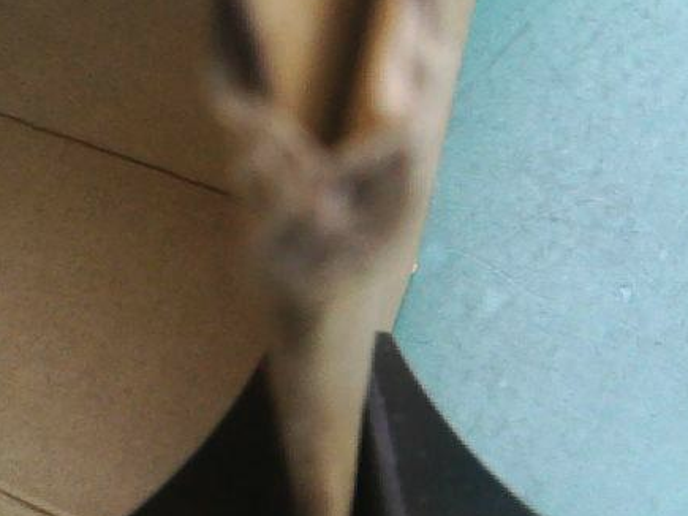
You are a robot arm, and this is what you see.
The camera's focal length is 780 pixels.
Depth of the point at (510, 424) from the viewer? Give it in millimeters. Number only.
222
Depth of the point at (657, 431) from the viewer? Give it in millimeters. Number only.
219
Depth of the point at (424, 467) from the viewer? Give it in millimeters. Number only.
85
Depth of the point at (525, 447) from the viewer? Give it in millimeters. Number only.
220
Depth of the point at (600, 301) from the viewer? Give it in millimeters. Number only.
230
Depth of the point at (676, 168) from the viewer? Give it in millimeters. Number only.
239
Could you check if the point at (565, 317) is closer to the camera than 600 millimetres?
Yes.
